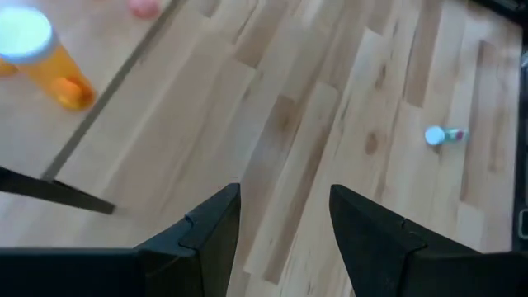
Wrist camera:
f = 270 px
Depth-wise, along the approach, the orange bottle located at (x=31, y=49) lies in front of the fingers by twenty-eight millimetres.
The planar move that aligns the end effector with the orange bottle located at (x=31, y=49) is one hundred thirteen millimetres to the left and fifty-eight millimetres up.
